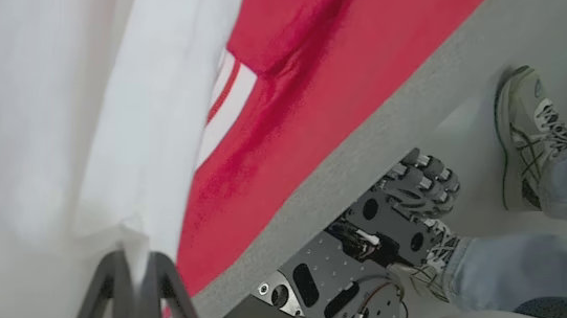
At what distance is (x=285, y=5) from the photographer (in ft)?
0.741

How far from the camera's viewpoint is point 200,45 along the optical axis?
0.456 ft

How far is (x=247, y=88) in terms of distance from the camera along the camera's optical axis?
8.56 inches

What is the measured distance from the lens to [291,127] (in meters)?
0.227

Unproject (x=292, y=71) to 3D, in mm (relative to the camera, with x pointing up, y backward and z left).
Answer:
(37, -234, -3)

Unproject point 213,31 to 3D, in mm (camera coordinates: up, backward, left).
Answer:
(34, -144, 19)

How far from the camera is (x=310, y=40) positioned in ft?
0.785

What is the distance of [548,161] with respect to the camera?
3.040 feet

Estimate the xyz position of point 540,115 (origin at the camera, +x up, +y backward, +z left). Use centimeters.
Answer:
(6.1, -92.0, -38.6)

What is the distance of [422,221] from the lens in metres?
0.662

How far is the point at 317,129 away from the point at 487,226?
809 millimetres

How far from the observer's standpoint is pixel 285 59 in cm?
23.2

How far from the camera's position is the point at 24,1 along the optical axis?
139mm
